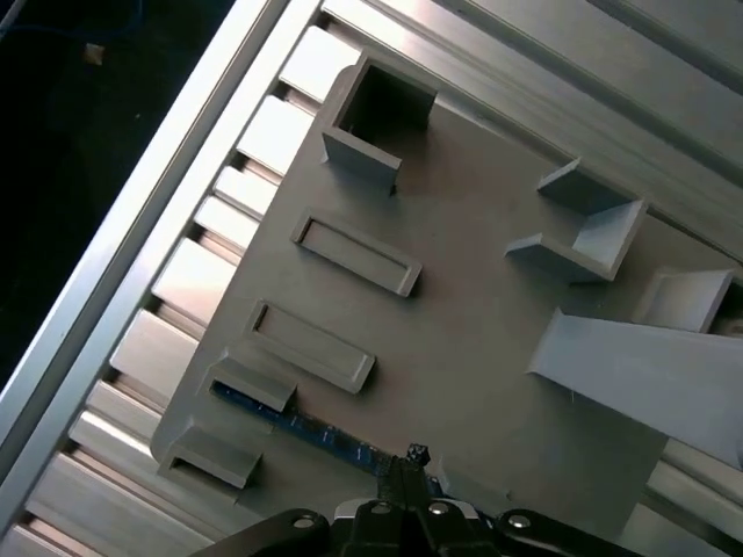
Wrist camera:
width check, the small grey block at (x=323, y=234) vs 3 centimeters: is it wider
No.

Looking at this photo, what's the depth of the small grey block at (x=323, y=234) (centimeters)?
Around 20.2 centimeters.

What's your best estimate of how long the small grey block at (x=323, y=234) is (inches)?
Around 2.2 inches.

